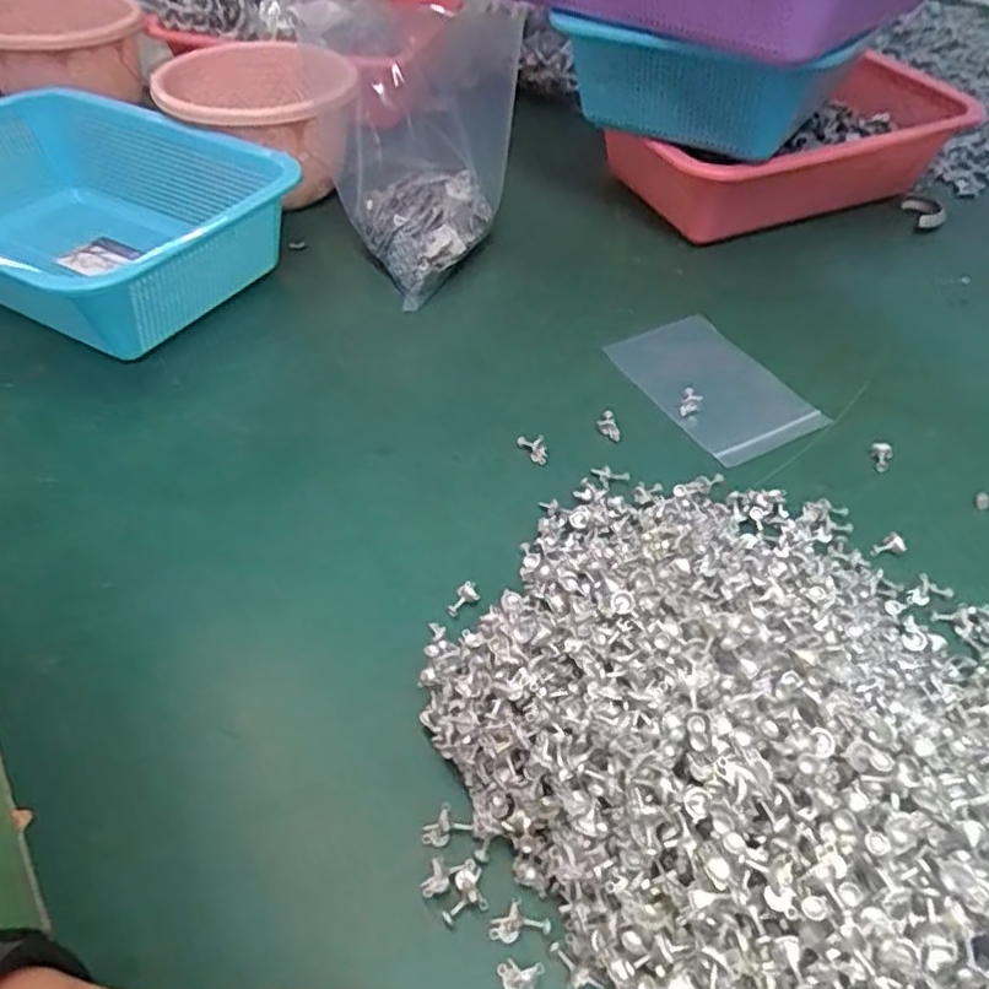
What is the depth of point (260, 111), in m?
0.515
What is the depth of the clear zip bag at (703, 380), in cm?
45.5
